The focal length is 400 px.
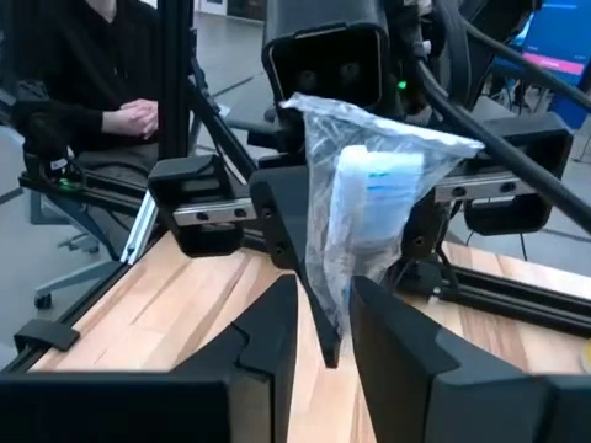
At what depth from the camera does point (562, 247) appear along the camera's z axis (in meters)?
2.666

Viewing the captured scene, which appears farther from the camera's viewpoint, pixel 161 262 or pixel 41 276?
pixel 41 276

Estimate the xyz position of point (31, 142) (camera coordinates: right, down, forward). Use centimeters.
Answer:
(-42.0, -12.7, 62.2)

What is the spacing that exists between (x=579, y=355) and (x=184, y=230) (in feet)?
1.868

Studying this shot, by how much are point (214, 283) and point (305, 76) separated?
420 millimetres

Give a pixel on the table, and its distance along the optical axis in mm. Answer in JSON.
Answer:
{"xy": [150, 316], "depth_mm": 472}

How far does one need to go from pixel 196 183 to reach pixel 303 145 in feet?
0.177

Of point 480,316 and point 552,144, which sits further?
point 480,316

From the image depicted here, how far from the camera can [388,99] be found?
0.559 ft

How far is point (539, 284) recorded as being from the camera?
646mm

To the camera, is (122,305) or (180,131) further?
(180,131)

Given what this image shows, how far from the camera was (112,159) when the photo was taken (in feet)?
3.700

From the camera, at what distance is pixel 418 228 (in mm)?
175

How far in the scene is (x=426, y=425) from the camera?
61 millimetres

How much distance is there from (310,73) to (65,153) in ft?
2.120

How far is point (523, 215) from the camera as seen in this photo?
0.190 metres

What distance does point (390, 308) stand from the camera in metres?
0.083

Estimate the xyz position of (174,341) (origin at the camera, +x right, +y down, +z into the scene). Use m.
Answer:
(-0.137, 0.135, 0.446)
